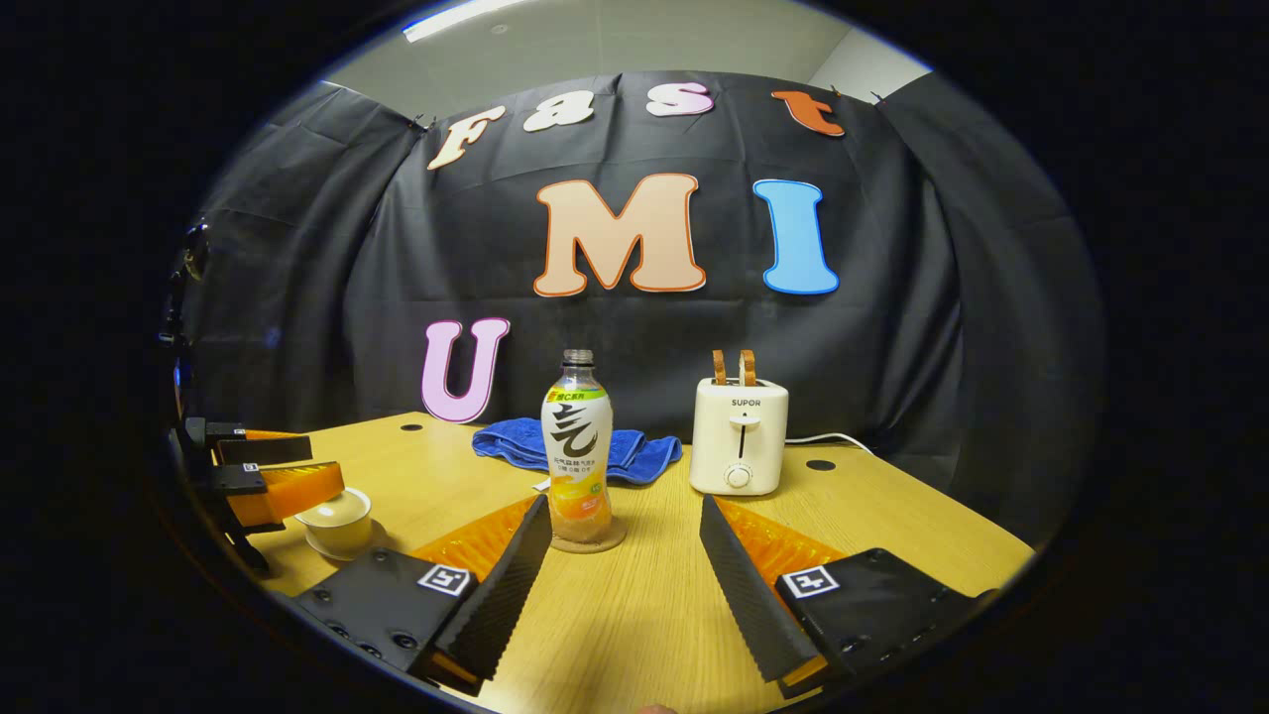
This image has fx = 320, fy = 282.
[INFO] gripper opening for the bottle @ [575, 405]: 2 in
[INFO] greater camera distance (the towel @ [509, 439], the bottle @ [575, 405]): the towel
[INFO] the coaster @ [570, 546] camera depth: 11 in
